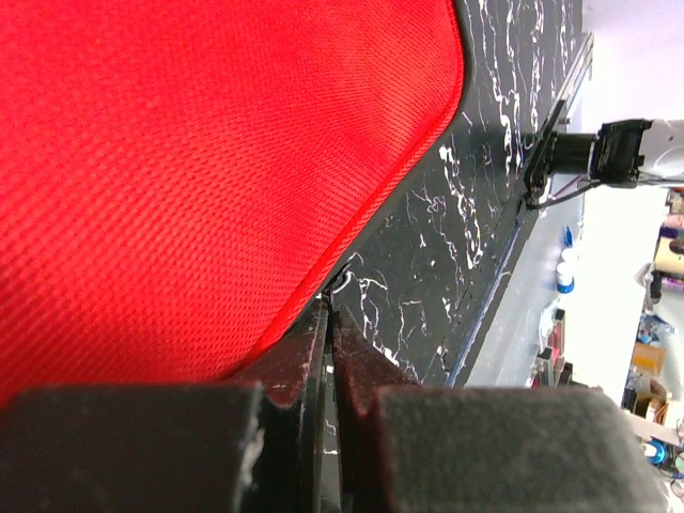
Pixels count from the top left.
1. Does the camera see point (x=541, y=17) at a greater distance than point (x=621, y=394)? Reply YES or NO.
NO
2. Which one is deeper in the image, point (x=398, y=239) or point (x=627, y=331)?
point (x=627, y=331)
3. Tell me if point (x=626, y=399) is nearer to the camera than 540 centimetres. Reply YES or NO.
YES
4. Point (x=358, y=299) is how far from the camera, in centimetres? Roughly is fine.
30
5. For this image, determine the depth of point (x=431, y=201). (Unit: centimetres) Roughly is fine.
37
